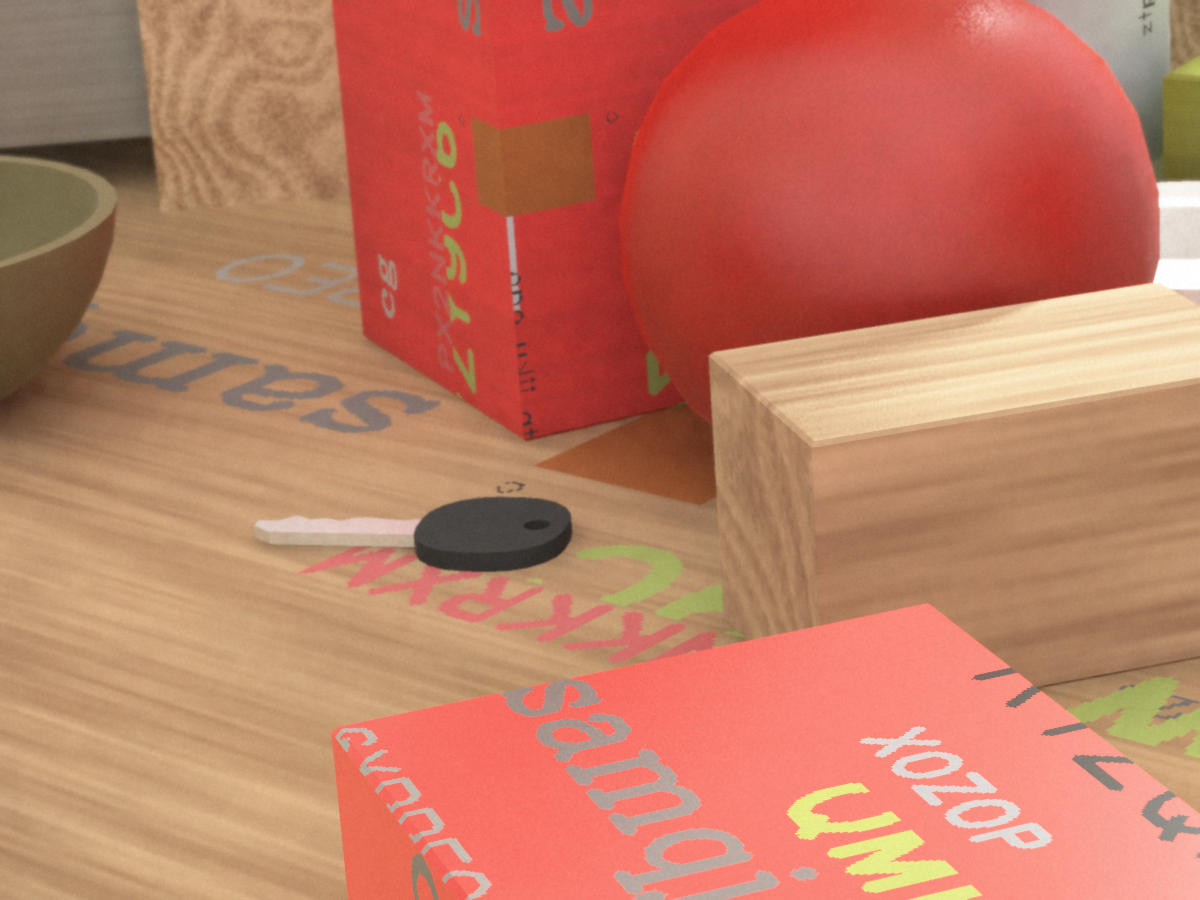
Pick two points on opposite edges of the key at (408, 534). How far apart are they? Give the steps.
Physical span ~ 4.8 cm
Edges: (255, 534), (571, 534)
Apparent span = 571 - 255 = 316 px
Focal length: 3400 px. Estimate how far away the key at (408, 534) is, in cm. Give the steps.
Distance = focal length * physical span / apparent span = 3400 * 4.8 / 316 = 51.6 cm
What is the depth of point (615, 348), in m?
0.544
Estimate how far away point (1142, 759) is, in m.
0.418
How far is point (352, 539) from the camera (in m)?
0.502
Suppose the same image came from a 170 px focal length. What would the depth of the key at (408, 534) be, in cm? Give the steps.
Distance = focal length * physical span / apparent span = 170 * 4.8 / 316 = 2.6 cm
